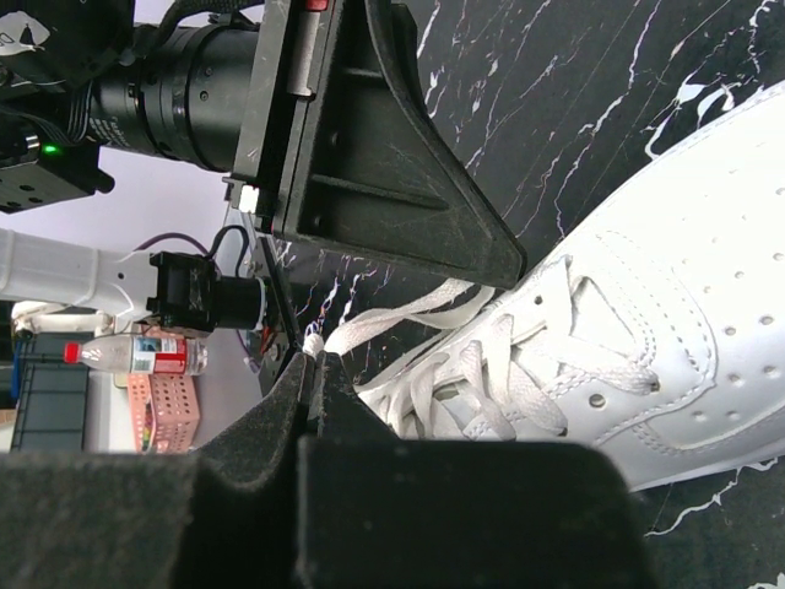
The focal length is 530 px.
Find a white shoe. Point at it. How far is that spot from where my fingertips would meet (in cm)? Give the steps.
Where the fingertips would meet: at (315, 363), depth ≈ 14.9 cm
White shoe: at (665, 352), depth ≈ 13.0 cm
Ahead = object depth − fingertip depth = 13.0 − 14.9 = -1.9 cm
Right of the fingertips ≈ 8.7 cm
Down from the fingertips ≈ -0.5 cm
Straight-line distance = √(ahead² + right² + down²) = √((-1.9)² + 8.7² + (-0.5)²) = 8.9 cm
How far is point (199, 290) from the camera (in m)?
0.568
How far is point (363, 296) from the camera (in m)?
0.423
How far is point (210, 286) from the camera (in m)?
0.581
